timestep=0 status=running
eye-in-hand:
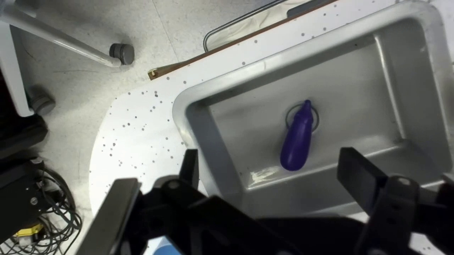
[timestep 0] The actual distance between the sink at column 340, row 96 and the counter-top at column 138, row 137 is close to 0.24m.
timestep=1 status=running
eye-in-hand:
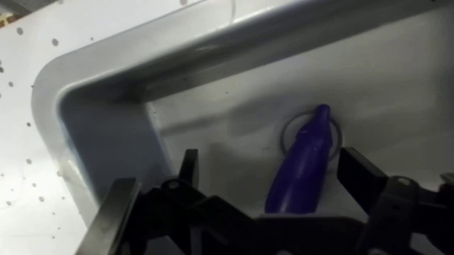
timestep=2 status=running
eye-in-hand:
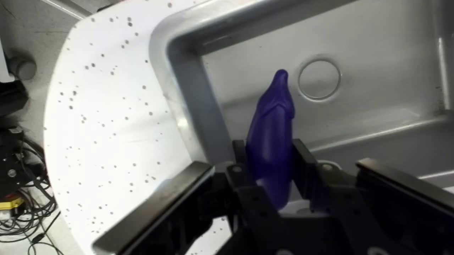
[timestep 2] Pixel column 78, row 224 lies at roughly 0.28m from the camera.
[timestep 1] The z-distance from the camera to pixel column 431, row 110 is 0.15m.
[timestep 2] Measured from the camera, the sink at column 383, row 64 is 0.23m away.
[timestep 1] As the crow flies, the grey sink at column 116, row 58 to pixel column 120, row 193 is 0.06m.
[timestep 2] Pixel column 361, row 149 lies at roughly 0.24m from the camera.
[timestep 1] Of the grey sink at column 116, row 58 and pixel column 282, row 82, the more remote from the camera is pixel column 282, row 82.
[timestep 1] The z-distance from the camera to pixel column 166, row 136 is 0.19m.
